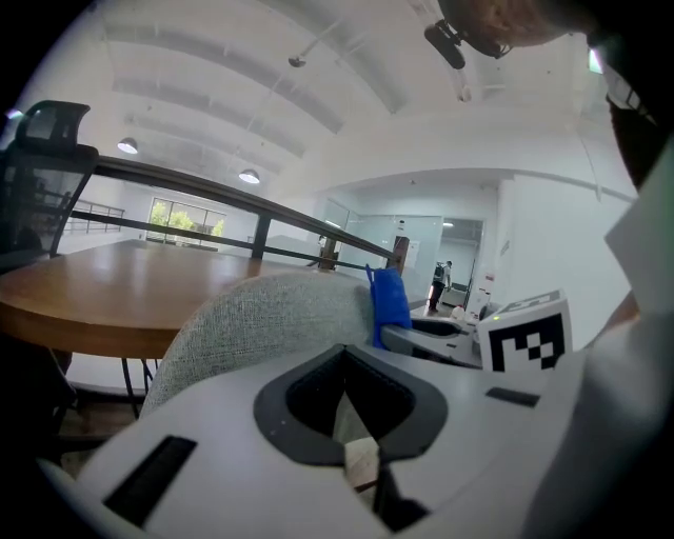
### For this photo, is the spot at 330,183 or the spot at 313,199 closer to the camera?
The spot at 330,183

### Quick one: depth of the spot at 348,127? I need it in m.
2.76 m

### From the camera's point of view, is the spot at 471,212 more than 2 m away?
Yes

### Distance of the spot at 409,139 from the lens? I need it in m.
1.83 m

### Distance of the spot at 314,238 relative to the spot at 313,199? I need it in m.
0.93 m

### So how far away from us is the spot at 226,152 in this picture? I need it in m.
3.44 m

